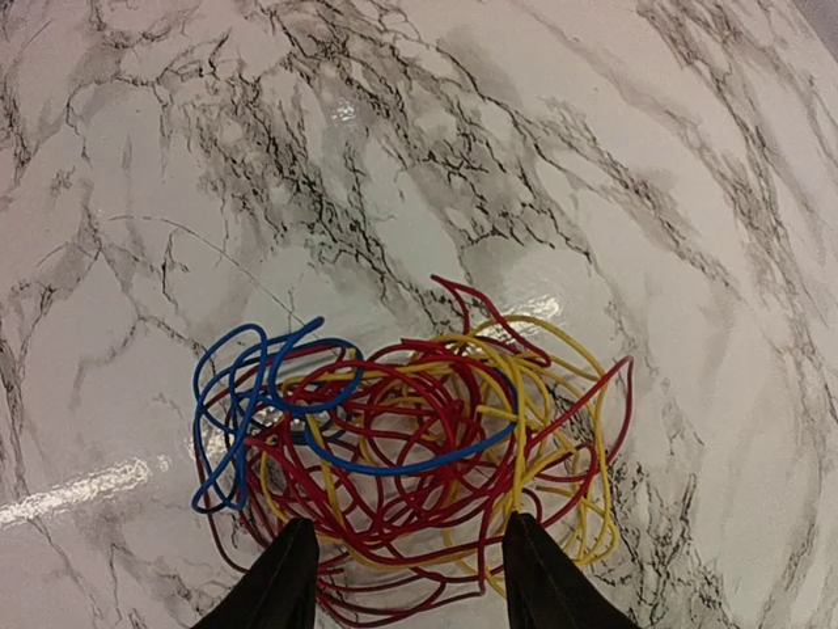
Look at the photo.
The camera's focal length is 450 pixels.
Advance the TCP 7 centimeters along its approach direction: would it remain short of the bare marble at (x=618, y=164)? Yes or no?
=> Yes
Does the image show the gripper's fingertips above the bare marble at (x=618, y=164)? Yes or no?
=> No
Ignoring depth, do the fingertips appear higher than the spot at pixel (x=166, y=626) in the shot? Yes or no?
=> Yes
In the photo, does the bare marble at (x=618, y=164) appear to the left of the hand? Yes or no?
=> No
